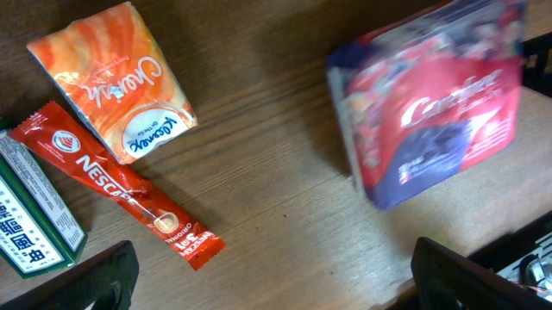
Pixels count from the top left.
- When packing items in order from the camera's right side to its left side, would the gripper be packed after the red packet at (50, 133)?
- no
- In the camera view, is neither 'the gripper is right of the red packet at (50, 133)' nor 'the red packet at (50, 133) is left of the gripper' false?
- yes
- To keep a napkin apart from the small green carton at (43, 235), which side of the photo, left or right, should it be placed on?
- right
